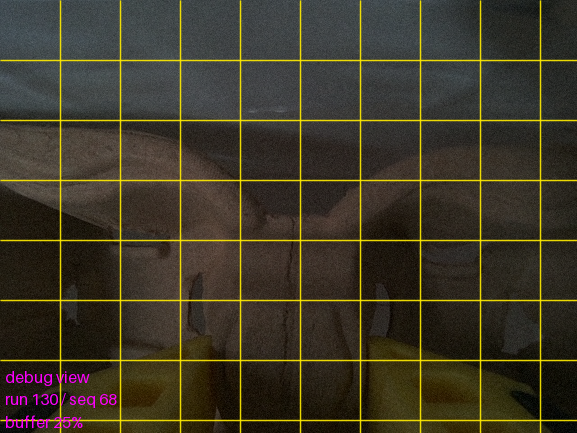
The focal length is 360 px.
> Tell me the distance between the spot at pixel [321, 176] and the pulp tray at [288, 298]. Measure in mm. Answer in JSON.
{"answer_mm": 225}
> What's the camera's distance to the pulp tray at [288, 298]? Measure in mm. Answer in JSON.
{"answer_mm": 80}
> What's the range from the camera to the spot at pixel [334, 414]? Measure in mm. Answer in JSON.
{"answer_mm": 80}
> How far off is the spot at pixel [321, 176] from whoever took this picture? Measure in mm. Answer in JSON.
{"answer_mm": 297}
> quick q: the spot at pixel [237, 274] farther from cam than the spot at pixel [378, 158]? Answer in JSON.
{"answer": false}
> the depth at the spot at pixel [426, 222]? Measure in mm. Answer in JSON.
{"answer_mm": 95}
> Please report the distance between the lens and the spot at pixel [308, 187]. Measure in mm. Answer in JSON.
{"answer_mm": 298}
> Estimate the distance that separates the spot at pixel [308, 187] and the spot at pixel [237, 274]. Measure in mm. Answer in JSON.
{"answer_mm": 221}
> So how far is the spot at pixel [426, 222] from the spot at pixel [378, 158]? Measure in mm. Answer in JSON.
{"answer_mm": 207}
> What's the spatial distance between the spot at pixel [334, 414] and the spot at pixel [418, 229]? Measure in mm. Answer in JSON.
{"answer_mm": 53}
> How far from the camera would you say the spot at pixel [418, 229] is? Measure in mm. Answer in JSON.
{"answer_mm": 101}
